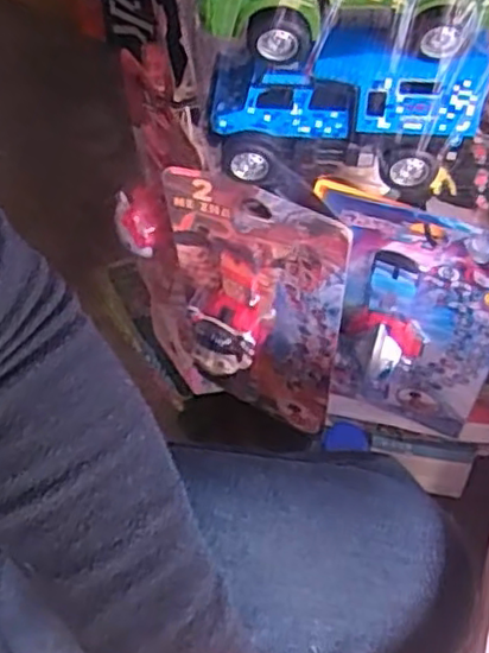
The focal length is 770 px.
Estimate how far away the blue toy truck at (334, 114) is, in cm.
40.2
